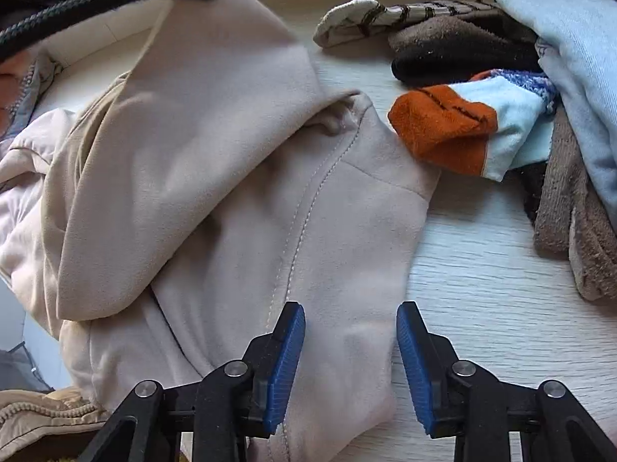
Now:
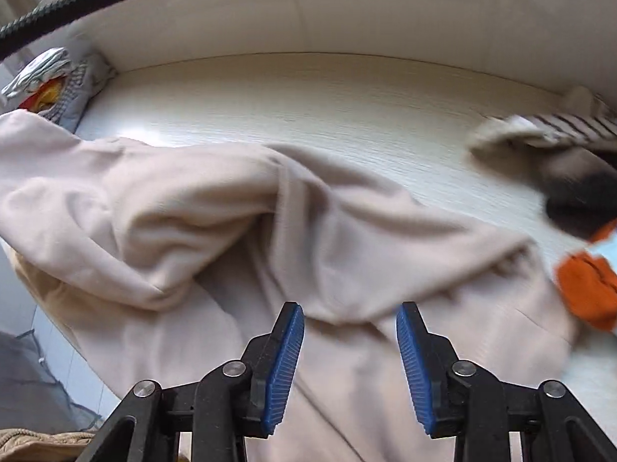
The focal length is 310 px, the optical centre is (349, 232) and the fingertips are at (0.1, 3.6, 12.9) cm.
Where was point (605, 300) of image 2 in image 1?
[446, 125]
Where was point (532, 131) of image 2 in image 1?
[372, 5]
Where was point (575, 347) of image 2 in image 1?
[433, 203]
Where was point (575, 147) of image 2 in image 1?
[433, 17]
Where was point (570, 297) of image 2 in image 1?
[406, 137]
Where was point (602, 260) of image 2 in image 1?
[444, 88]
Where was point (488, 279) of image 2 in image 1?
[315, 140]
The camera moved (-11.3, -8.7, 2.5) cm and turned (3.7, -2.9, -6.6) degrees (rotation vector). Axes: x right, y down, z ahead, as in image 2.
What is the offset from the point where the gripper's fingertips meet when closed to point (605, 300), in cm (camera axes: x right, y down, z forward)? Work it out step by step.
Match in image 1: (446, 125)
Lens distortion: too large to triangulate
Depth by eye ≈ 14.9 cm
Right of the camera ≈ 16.9 cm
Down from the camera ≈ 4.5 cm
From the fingertips = (right, down, depth) − fingertips = (16.9, 4.5, 14.9) − (0.1, 3.6, 12.9) = (16.8, 0.9, 2.0) cm
Is that point where the fingertips would close? no
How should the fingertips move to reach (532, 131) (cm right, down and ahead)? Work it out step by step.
Match in image 1: (372, 5)
Lens distortion: too large to triangulate
Depth by eye ≈ 20.6 cm
Right of the camera ≈ 14.5 cm
Down from the camera ≈ -8.1 cm
From the fingertips = (right, down, depth) − fingertips = (14.5, -8.1, 20.6) − (0.1, 3.6, 12.9) = (14.4, -11.7, 7.7) cm
Is that point where the fingertips would close? no
